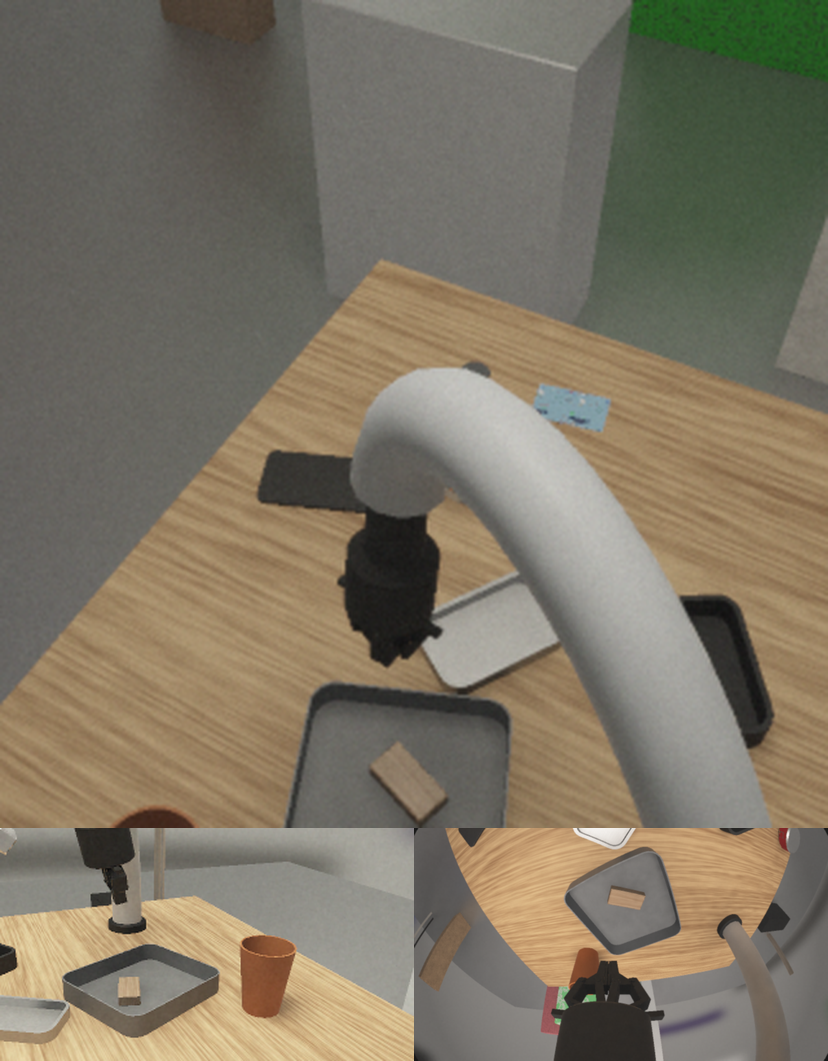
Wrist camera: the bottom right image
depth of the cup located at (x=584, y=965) The cup located at (x=584, y=965) sits about 355 mm away.
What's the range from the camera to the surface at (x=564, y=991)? It's about 1362 mm away.
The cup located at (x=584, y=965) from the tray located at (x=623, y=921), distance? Just about 145 mm.
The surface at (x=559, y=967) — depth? 475 mm, roughly.
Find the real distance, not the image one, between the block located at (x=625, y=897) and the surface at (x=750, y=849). Best guess: 318 mm.
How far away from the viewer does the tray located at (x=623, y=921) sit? Roughly 335 mm.
